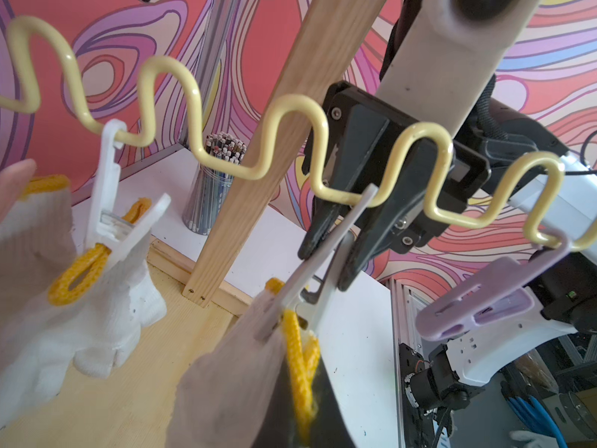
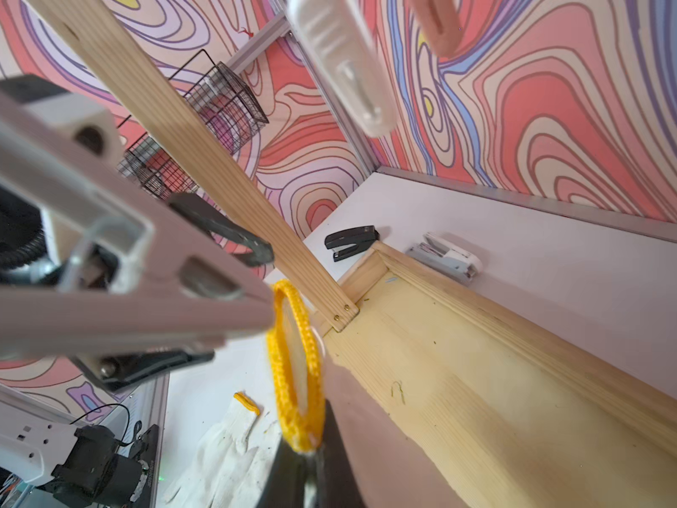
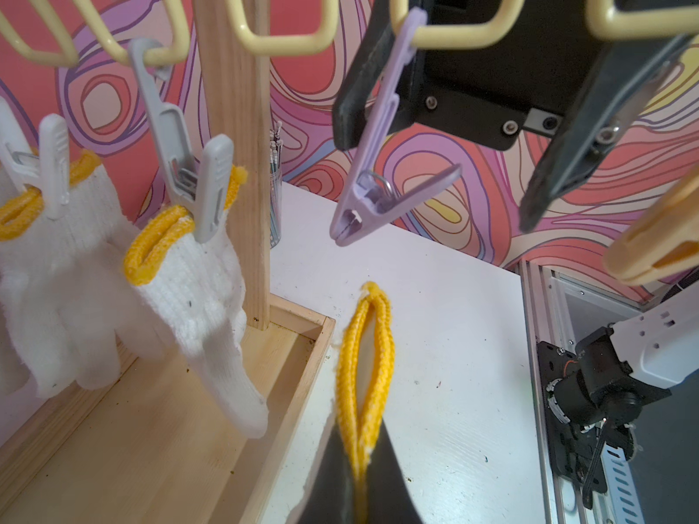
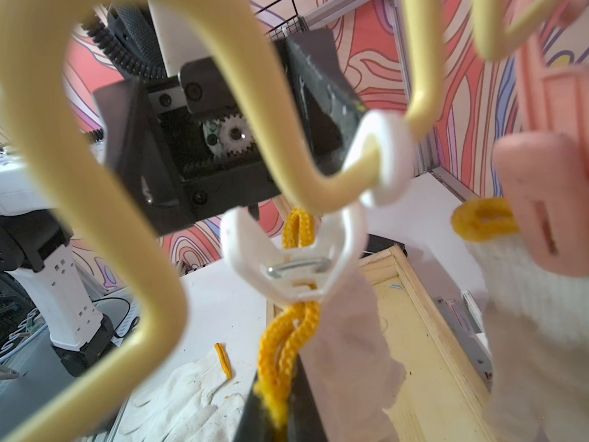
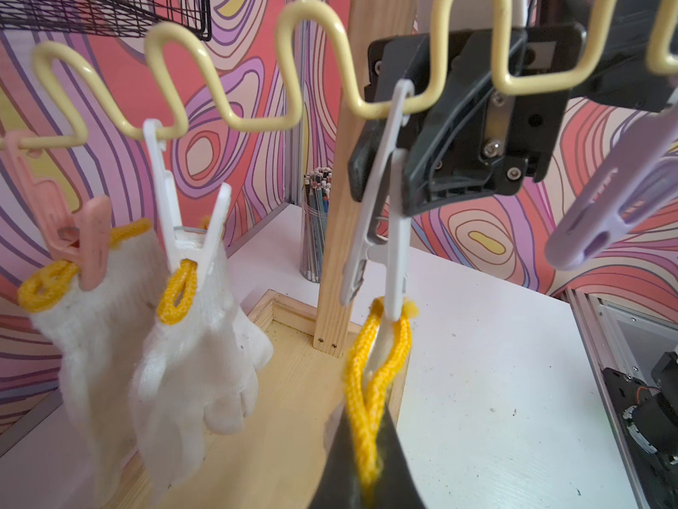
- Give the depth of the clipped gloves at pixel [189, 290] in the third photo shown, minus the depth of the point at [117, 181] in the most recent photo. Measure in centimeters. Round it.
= -24
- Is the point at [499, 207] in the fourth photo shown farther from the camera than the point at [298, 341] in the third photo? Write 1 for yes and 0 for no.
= 0
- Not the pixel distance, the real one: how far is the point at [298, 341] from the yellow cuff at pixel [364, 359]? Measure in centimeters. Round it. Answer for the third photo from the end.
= 36
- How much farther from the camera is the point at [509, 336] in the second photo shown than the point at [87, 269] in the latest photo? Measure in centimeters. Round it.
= 14
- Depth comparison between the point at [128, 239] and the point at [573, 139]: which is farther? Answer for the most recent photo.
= point at [573, 139]
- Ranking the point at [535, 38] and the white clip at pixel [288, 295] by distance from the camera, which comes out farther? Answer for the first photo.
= point at [535, 38]
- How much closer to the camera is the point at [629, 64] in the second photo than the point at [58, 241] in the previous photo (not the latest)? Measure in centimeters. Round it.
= 10
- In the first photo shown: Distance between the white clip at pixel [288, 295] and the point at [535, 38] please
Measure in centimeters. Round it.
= 63
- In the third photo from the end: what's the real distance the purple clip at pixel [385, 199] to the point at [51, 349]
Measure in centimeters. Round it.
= 25
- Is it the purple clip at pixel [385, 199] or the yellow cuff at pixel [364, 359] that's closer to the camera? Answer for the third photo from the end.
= yellow cuff
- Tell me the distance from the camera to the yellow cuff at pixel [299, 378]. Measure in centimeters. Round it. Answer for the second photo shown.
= 9
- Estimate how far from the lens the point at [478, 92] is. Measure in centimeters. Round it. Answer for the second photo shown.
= 42
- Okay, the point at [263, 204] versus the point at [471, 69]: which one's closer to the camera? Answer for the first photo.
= point at [471, 69]
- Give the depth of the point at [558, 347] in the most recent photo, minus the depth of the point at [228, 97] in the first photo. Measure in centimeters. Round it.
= -13
